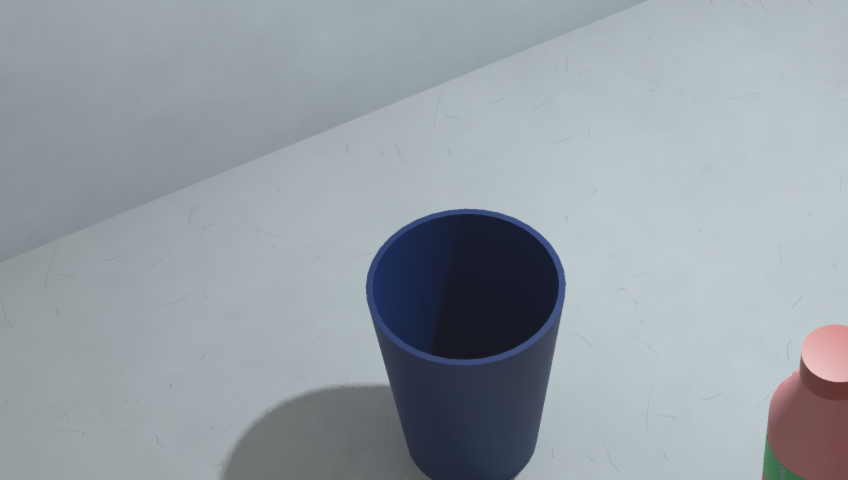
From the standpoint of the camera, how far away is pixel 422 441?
1.25 metres

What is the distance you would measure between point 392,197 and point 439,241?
0.15m

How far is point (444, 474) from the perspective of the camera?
1.26m

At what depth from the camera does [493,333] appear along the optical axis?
1.28 meters

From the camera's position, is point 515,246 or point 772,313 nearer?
point 515,246

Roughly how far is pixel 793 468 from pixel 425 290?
0.640ft

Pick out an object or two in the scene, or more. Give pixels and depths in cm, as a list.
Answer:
- cup (467,313): 127.2 cm

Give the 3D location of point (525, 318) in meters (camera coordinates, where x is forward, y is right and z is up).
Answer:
(1.257, 0.047, -0.036)

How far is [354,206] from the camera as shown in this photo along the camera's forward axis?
138.3 centimetres

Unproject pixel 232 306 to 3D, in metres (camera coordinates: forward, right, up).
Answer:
(1.345, -0.094, -0.033)

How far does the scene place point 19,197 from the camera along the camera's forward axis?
52.81 inches

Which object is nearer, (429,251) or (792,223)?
(429,251)

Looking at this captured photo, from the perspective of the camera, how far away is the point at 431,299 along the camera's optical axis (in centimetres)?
126.0

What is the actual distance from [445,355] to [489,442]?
6.8 centimetres

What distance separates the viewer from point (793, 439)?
1.15 metres

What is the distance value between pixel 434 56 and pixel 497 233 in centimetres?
20.7

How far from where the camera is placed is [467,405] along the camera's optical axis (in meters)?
1.20
